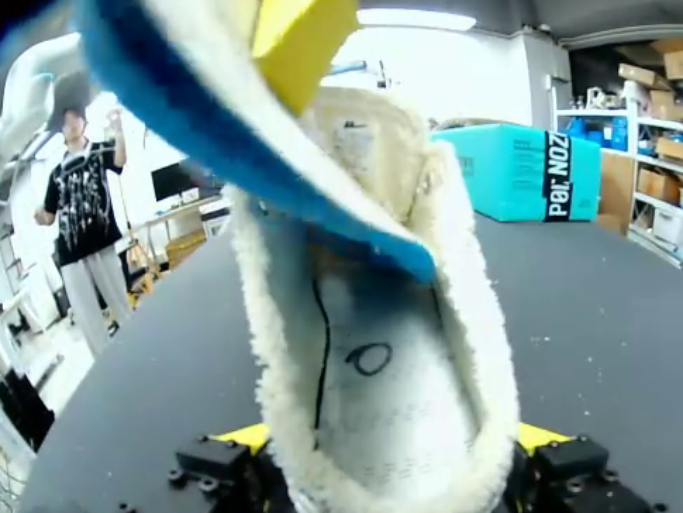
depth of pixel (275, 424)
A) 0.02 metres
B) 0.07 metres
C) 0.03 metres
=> B) 0.07 metres
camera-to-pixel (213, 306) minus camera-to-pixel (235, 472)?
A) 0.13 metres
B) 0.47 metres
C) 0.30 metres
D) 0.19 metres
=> D) 0.19 metres
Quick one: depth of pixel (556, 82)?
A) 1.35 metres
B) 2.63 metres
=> B) 2.63 metres
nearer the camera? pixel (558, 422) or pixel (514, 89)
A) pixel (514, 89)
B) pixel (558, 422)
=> B) pixel (558, 422)
